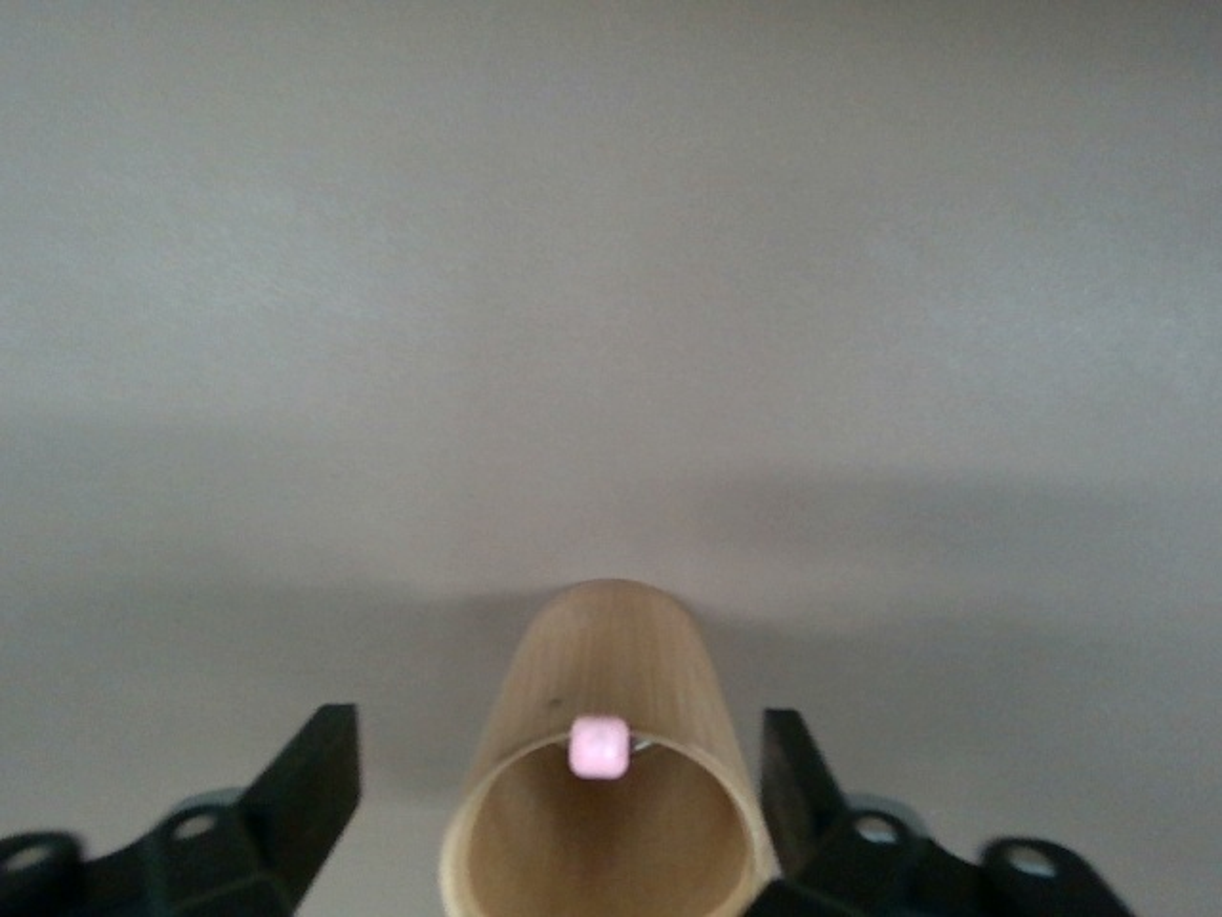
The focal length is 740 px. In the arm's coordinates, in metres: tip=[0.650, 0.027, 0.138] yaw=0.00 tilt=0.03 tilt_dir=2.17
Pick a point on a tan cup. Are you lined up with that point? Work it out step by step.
Tan cup: pixel (608, 690)
Where the gripper would land: (591, 581)
Gap right in the picture ≈ 0.008 m
Gap up in the picture ≈ -0.006 m
Picture right, in the arm's axes = (cos(yaw), sin(yaw)) = (cos(0.00), sin(0.00)) = (1.000, 0.000)
Picture up, in the arm's axes = (-sin(yaw), cos(yaw)) = (0.000, 1.000)
Move = gap right * picture right + gap up * picture up = 0.008 * (1.000, 0.000) + (-0.006) * (0.000, 1.000) = (0.008, -0.006) m
Target = tip + move = (0.650, 0.027) + (0.008, -0.006) = (0.658, 0.021) m
Length of the move = sqrt(0.008^2 + (-0.006)^2) = 0.010 m
Lined up (within 0.02 m)? 0.010 < 0.02, so yes
